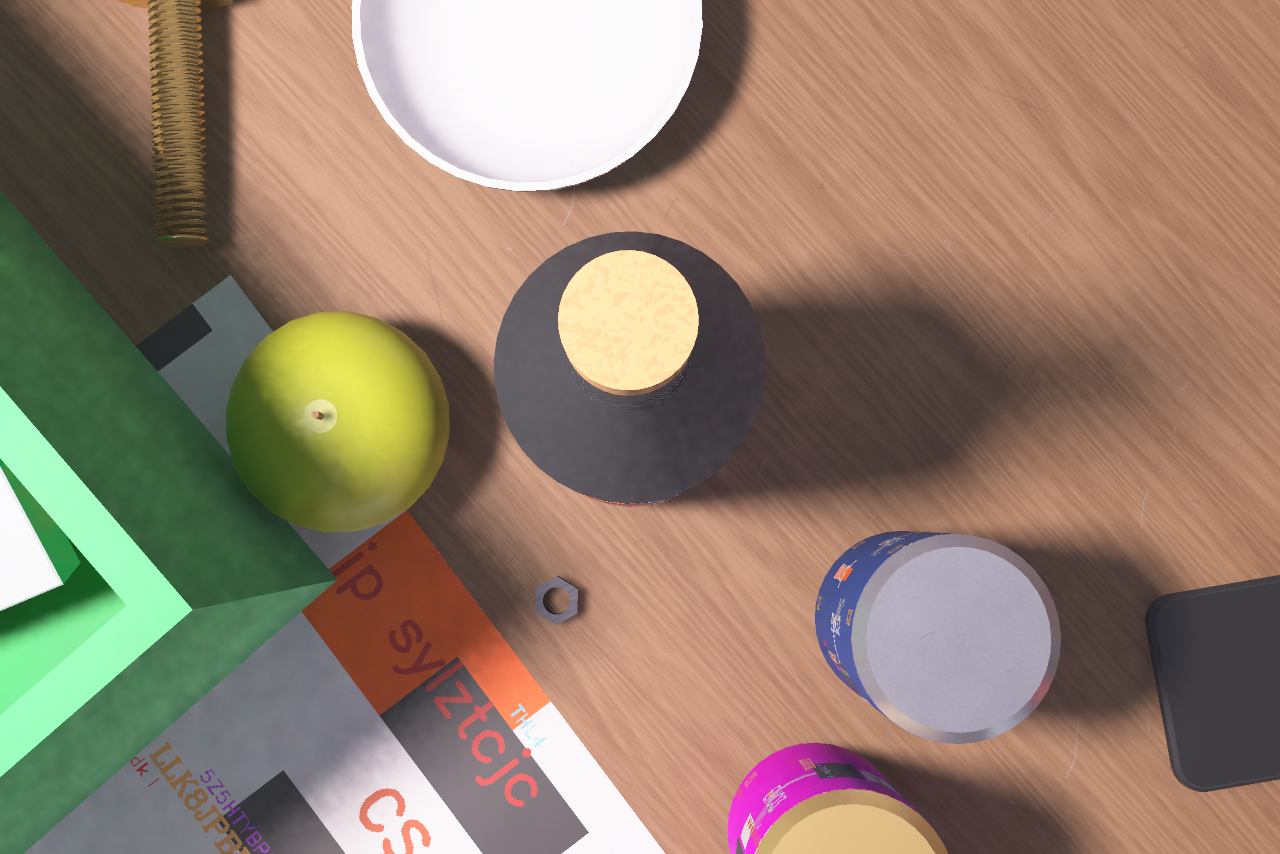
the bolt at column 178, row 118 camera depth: 649 millimeters
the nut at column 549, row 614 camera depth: 661 millimeters
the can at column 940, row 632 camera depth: 548 millimeters
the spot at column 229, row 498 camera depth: 606 millimeters
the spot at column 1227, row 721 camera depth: 660 millimeters
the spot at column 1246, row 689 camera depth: 661 millimeters
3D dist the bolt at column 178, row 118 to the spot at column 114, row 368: 105 millimeters
